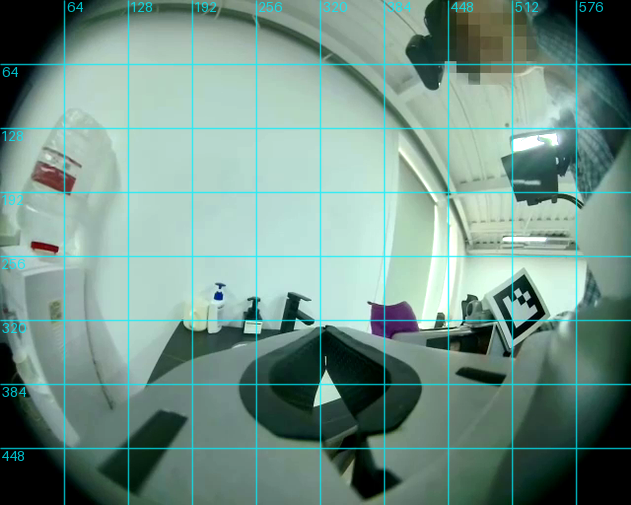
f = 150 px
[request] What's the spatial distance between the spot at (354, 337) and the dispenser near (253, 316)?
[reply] About 575 millimeters, straight-line.
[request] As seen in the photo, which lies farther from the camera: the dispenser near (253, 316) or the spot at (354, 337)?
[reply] It would be the dispenser near (253, 316).
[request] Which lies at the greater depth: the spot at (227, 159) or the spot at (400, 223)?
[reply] The spot at (400, 223), I'd say.
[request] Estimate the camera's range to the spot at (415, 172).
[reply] It's about 1703 millimeters away.
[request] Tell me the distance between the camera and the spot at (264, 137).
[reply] Somewhere near 561 millimeters.
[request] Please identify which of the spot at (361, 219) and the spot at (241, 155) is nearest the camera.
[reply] The spot at (241, 155) is closer.
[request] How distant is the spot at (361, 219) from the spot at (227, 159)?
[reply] They're about 763 millimeters apart.
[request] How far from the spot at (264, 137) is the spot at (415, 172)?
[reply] It comes to 2054 millimeters.
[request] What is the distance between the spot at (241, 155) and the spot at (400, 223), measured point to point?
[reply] It comes to 1533 millimeters.
